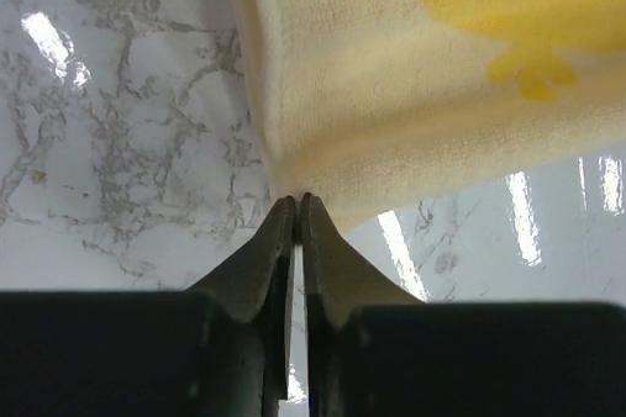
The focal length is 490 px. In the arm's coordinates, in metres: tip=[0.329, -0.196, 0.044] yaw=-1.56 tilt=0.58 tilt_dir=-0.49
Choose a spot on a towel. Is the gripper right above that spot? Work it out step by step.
Towel: pixel (450, 32)
Where the gripper would land: (296, 209)
Gap right in the picture ≈ 0.058 m
Gap up in the picture ≈ 0.049 m
Picture right, in the arm's axes = (cos(yaw), sin(yaw)) = (cos(-1.56), sin(-1.56)) = (0.011, -1.000)
Picture up, in the arm's axes = (-sin(yaw), cos(yaw)) = (1.000, 0.011)
Move = gap right × picture right + gap up × picture up = 0.058 × (0.011, -1.000) + 0.049 × (1.000, 0.011) = (0.050, -0.057) m
Goal = tip + move = (0.329, -0.196) + (0.050, -0.057) = (0.379, -0.253) m
Distance to move = √(0.050² + (-0.057)²) = 0.076 m
Lined up (within 0.02 m)? 0.076 ≥ 0.02, so no
